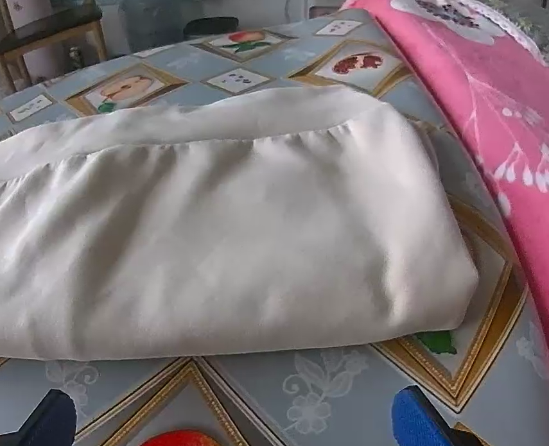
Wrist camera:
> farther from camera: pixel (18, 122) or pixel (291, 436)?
Pixel (18, 122).
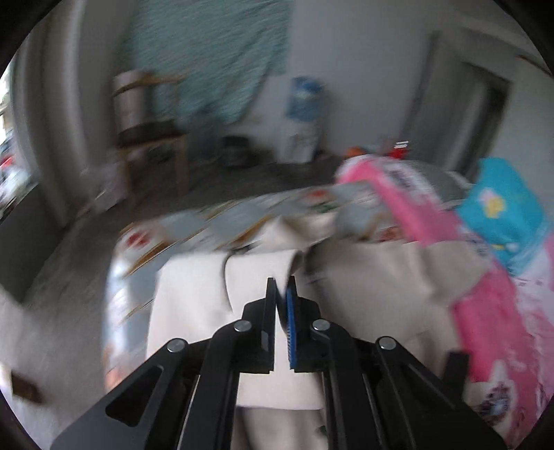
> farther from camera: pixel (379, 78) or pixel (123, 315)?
Pixel (379, 78).
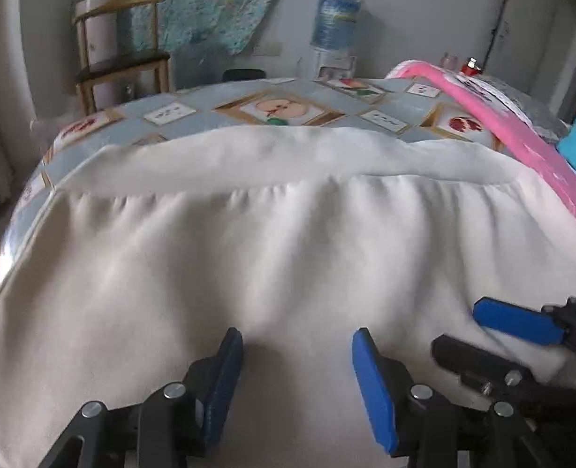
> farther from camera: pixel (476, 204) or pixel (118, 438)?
Pixel (476, 204).
